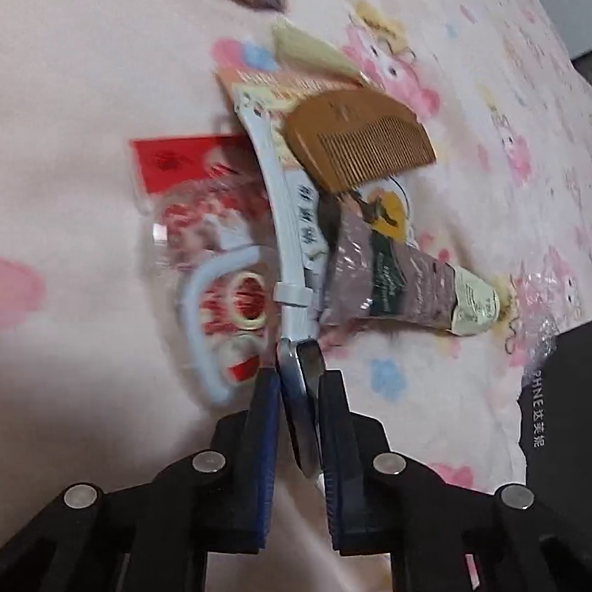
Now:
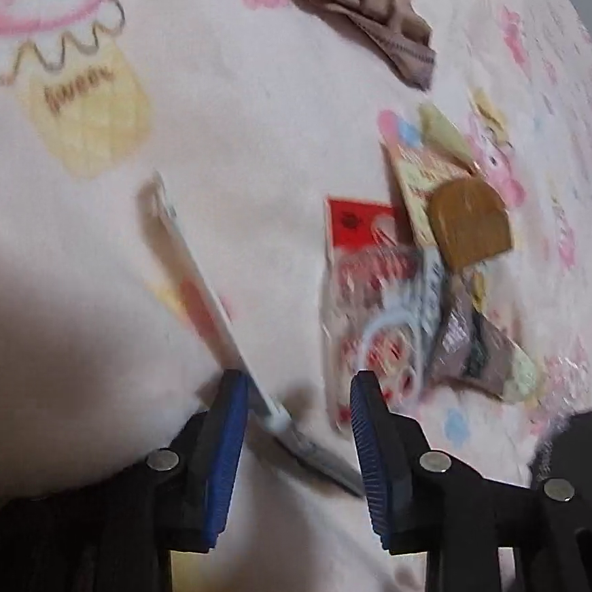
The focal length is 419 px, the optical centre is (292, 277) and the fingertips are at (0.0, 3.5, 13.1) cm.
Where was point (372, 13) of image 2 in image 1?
out of view
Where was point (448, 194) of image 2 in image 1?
[310, 108]
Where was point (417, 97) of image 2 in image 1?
[269, 19]
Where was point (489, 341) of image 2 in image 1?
[407, 267]
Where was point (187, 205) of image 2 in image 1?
out of view
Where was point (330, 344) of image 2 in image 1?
[162, 301]
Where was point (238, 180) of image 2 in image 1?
[19, 146]
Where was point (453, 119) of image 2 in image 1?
[317, 32]
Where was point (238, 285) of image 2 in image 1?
[26, 253]
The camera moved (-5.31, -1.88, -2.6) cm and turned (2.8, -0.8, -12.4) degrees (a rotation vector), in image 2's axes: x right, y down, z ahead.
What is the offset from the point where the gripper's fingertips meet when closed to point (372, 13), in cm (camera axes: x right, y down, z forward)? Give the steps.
Same point in image 1: out of view, so can't triangulate
Depth by eye ≈ 17.7 cm
Right of the camera ≈ 4.0 cm
Down from the camera ≈ -13.2 cm
From the fingertips = (right, down, depth) - fingertips = (4.0, -13.2, 17.7) - (0.0, 3.5, 13.1) = (4.0, -16.7, 4.6) cm
Between the fingers? no
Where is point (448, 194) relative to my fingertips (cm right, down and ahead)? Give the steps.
Same point in image 1: (310, 108)
Lens distortion: small
With the camera's turn undone = (310, 108) rotated by (-2.8, 0.8, 12.4) degrees = (349, 139)
Parallax in x = 349 - 448 = -99 px
Pixels from centre = 349 - 292 = 57 px
Depth = (focal length · move right - pixels from centre · move ahead) / parallax = (419 · (-5.31) - 57 · (-2.6)) / (-99) = (-2224.89 - (-148.2)) / (-99) = -2076.69 / (-99) = 21.0 cm
Right of the camera ≈ 8.3 cm
Down from the camera ≈ -4.4 cm
From the fingertips = (right, down, depth) - fingertips = (8.3, -4.4, 21.0) - (0.0, 3.5, 13.1) = (8.3, -7.9, 7.9) cm
Between the fingers? no
